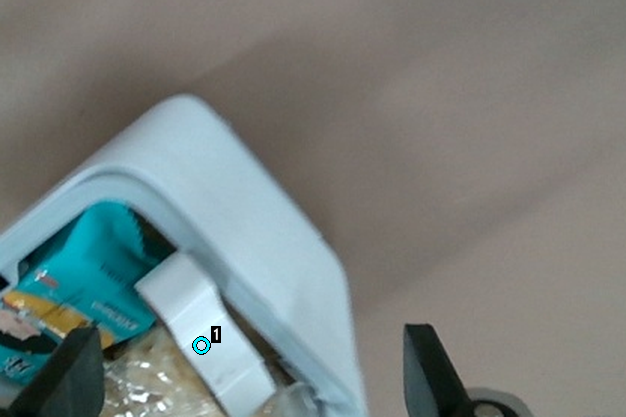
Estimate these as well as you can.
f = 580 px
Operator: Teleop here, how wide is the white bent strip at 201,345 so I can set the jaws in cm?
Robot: 1.8 cm
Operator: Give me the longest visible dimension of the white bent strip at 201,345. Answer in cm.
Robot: 5.7 cm
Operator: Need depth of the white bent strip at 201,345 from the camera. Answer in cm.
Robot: 18.1 cm
